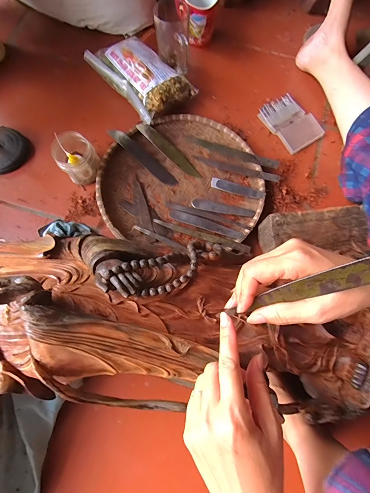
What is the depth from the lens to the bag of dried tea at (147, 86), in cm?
60.3
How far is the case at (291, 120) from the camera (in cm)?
60.9
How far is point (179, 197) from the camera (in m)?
0.538
